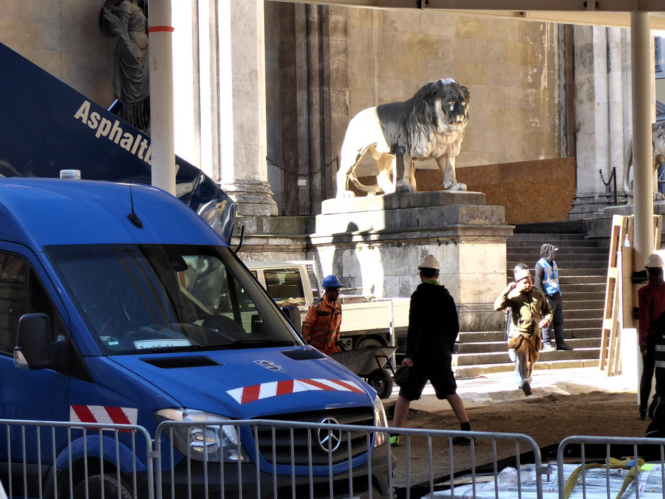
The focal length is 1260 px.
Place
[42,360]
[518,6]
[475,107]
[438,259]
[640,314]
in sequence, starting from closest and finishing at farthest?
[42,360], [640,314], [518,6], [438,259], [475,107]

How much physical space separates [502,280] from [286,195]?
1070 cm

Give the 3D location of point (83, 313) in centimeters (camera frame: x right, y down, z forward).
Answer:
(-148, 38, 755)

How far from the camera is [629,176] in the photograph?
30472 millimetres

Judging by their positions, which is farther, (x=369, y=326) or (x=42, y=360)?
(x=369, y=326)

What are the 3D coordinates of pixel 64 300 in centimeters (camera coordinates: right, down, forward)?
(-160, 31, 757)

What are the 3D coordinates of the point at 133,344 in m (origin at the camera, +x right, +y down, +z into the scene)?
(-1.19, 0.57, 7.56)

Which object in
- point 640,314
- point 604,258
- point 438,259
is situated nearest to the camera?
point 640,314

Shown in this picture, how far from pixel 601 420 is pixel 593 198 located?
17643 millimetres

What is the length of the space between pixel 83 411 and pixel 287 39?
84.7 feet

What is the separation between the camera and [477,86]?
37.0 m

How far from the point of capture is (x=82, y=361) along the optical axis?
732 centimetres

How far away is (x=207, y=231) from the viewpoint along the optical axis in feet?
28.9

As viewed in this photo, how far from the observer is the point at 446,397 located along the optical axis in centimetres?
1222

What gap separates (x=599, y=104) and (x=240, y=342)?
2540cm

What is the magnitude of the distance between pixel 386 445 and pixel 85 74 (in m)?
22.2

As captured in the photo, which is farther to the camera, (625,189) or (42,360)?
(625,189)

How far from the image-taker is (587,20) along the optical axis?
17.6 m

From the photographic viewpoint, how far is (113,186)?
28.4 feet

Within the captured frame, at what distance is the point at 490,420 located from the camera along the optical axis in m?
14.3

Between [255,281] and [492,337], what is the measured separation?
13667 mm

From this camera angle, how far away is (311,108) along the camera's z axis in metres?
32.2

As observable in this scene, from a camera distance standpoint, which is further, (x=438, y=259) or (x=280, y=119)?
(x=280, y=119)
